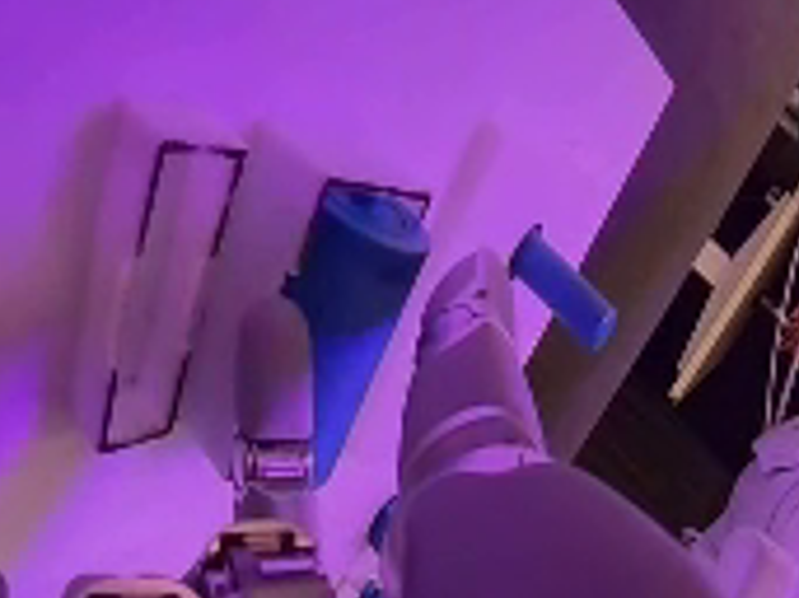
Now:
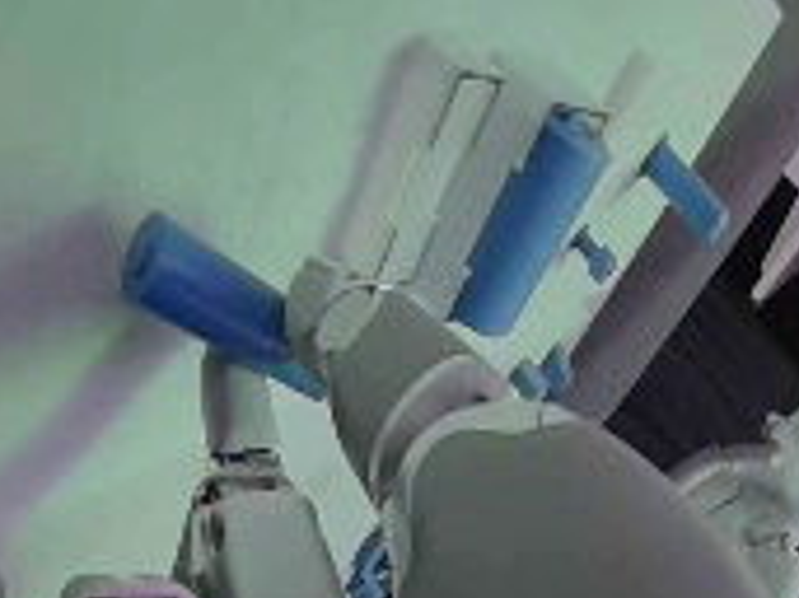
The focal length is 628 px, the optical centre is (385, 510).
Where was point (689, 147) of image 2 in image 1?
[571, 242]
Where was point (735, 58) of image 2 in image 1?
[624, 140]
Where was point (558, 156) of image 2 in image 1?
[351, 253]
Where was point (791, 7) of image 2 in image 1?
[685, 79]
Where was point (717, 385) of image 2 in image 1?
[639, 489]
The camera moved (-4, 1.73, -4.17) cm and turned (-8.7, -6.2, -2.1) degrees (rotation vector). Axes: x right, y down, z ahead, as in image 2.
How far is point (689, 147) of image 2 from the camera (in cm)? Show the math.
In image 1: (571, 242)
Lens distortion: too large to triangulate
Estimated depth ≈ 29.5 cm
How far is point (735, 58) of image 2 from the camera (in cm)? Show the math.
In image 1: (624, 140)
Lens distortion: too large to triangulate
Estimated depth ≈ 26.2 cm
